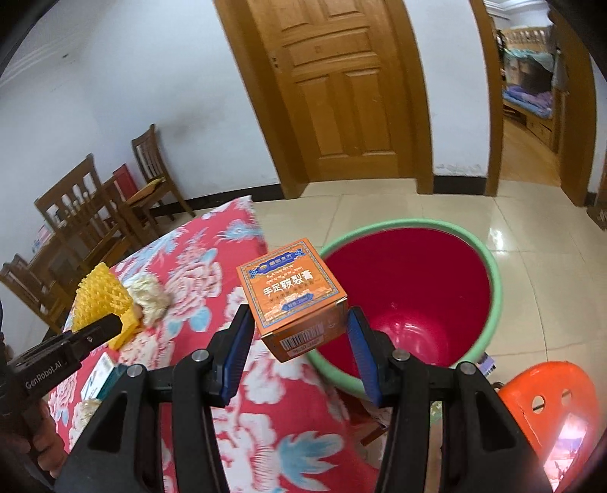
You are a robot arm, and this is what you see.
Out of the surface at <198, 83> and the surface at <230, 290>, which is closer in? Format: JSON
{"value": "surface at <230, 290>"}
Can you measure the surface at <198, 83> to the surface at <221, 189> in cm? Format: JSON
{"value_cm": 88.7}
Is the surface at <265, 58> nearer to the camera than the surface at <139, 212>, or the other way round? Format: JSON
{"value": "surface at <265, 58>"}
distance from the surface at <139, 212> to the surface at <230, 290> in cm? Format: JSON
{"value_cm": 169.7}
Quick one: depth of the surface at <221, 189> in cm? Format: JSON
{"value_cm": 177.7}
